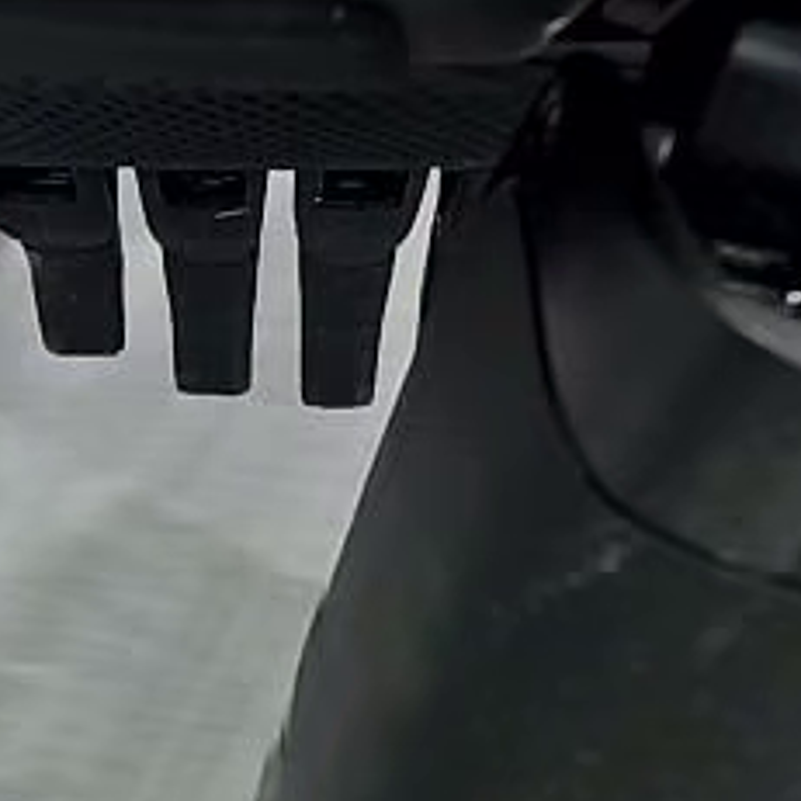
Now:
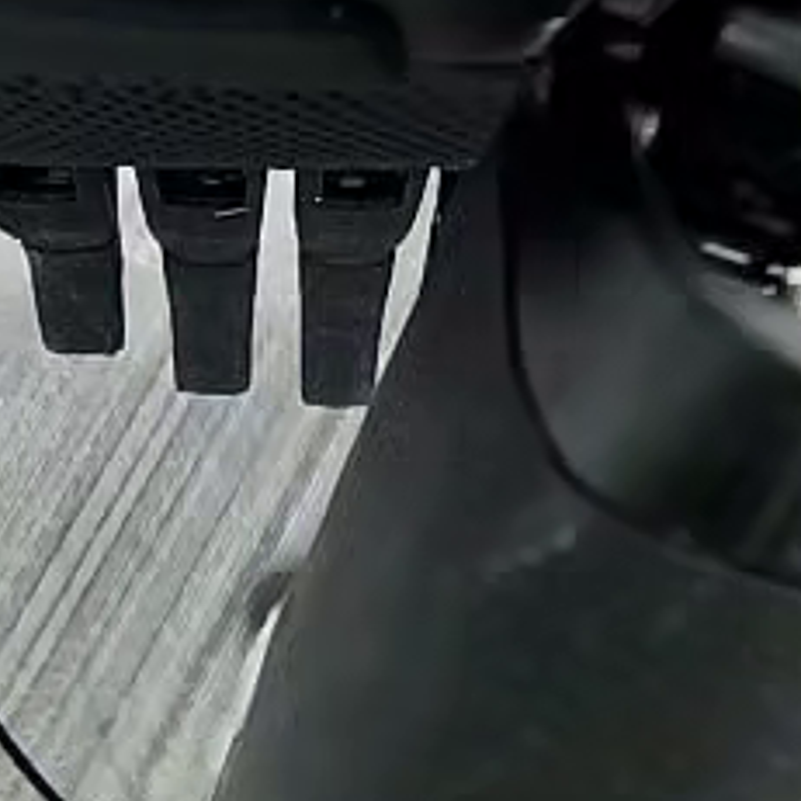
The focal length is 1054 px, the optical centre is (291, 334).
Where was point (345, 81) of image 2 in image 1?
on the gripper
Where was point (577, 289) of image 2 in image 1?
on the gripper
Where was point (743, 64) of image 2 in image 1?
on the gripper
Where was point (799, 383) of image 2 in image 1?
on the gripper
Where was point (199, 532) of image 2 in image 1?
out of view
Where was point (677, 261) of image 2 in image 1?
on the gripper
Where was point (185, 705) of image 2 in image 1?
out of view
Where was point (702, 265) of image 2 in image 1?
on the gripper
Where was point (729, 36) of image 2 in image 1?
on the gripper
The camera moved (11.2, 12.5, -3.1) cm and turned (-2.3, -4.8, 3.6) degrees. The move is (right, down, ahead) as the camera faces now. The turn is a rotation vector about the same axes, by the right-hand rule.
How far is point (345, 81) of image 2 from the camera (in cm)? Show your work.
In image 1: it moves with the camera, so can't triangulate
Depth ~ 6.6 cm
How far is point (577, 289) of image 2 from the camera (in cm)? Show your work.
In image 1: it moves with the camera, so can't triangulate
Depth ~ 6.4 cm
